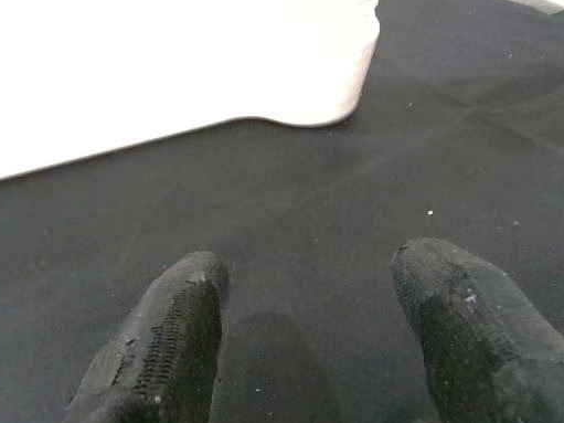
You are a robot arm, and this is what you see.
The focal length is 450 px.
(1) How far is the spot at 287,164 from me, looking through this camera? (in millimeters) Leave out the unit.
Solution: 213
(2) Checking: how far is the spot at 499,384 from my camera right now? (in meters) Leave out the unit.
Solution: 0.060
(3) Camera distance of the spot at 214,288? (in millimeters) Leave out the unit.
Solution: 88
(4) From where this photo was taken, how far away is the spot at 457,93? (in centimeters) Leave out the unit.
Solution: 28.0
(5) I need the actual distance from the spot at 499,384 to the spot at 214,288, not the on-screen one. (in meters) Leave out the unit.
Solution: 0.052
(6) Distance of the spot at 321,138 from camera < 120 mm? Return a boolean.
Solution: False
